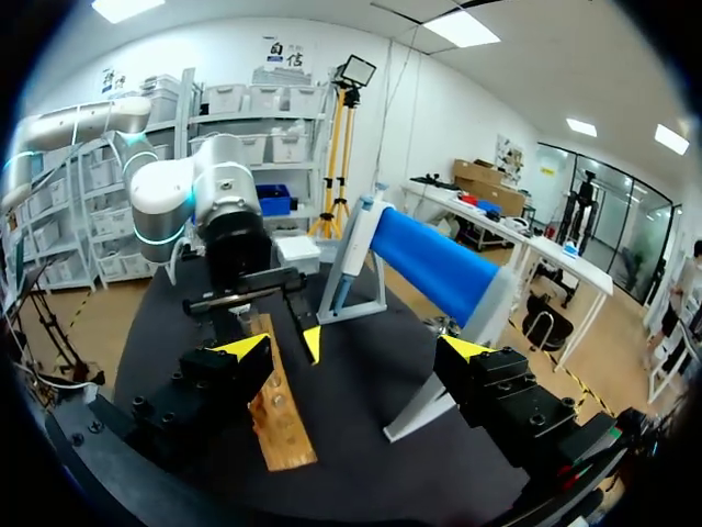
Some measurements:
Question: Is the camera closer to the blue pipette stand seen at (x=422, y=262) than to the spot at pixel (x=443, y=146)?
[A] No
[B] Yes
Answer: [B]

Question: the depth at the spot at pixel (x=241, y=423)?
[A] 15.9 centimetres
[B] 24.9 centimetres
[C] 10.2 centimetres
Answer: [B]

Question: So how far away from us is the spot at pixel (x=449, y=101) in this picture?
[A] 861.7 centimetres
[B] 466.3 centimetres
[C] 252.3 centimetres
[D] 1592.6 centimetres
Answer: [C]

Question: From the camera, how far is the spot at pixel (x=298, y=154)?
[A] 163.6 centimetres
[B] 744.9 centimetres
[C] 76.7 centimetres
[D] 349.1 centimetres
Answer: [A]

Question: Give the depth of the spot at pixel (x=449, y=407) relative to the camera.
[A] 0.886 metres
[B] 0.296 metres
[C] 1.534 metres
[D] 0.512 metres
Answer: [B]

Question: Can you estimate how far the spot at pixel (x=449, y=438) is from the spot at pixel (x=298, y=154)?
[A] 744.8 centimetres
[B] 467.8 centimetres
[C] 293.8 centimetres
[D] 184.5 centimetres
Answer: [D]

